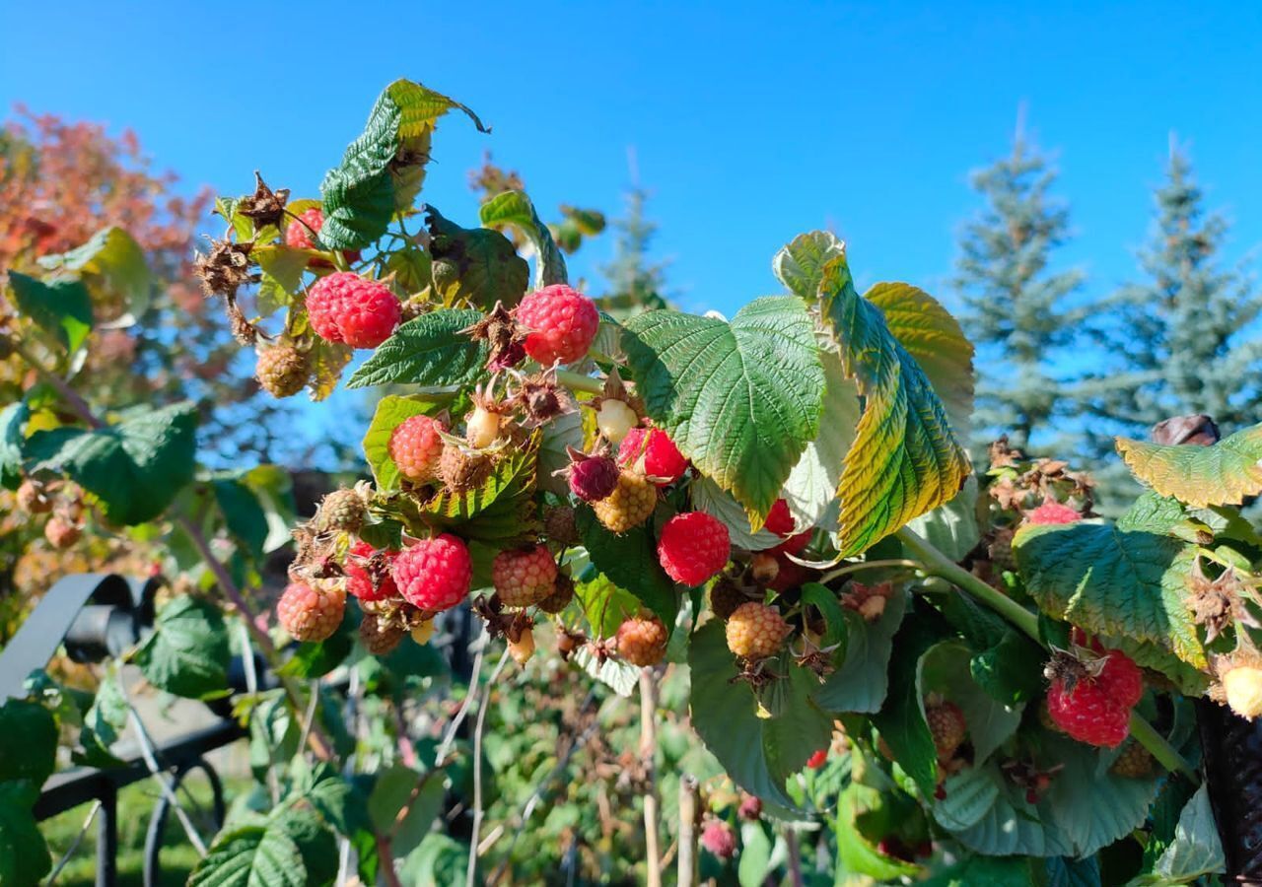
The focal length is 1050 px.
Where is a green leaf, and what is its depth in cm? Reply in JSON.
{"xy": [892, 405], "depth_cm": 21.7}
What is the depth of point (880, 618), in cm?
29.0
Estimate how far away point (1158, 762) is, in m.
0.30
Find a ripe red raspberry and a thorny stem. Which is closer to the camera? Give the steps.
Ripe red raspberry: at (352, 309), depth: about 24.3 cm
Thorny stem: at (1031, 629), depth: about 28.1 cm
Comparison: 24.3 < 28.1
Closer: ripe red raspberry
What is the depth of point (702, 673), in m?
0.30
